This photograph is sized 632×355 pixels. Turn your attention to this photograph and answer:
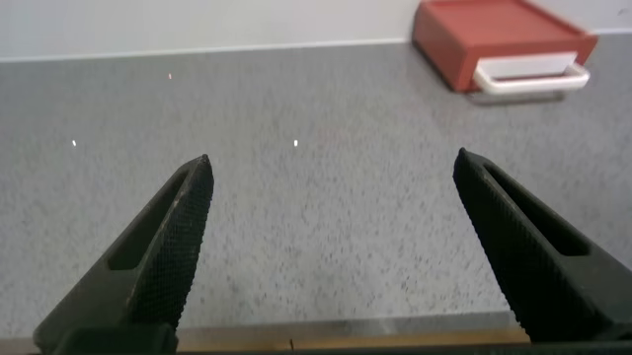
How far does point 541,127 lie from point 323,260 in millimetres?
369

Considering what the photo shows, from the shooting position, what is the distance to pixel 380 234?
0.323m

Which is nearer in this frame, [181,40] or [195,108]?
[195,108]

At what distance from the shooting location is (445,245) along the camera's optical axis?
0.313 meters

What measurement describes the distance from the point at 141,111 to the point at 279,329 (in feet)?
1.345

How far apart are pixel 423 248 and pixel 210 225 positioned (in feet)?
0.715

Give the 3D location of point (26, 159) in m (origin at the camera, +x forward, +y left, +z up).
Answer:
(0.426, 0.383, 0.023)

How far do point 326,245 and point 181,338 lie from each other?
5.86 inches

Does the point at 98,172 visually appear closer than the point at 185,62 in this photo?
Yes

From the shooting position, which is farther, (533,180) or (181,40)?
(181,40)

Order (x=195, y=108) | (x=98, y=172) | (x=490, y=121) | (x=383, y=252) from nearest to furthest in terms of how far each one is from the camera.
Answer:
(x=383, y=252) < (x=98, y=172) < (x=490, y=121) < (x=195, y=108)

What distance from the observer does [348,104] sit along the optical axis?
0.499m

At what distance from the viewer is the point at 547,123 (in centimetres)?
44.5

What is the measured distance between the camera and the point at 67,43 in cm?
63.8

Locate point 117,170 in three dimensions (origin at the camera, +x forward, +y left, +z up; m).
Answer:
(0.405, 0.247, 0.008)

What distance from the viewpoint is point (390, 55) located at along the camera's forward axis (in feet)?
2.027

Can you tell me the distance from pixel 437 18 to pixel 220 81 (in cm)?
39.2

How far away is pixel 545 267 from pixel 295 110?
1.448ft

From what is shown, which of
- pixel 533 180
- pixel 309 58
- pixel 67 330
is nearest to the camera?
pixel 67 330

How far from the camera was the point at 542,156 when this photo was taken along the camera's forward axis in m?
0.399

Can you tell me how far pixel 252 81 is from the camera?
563 millimetres

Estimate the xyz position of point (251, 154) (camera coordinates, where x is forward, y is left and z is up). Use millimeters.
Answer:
(418, 77, 29)

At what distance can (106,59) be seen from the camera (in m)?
0.651
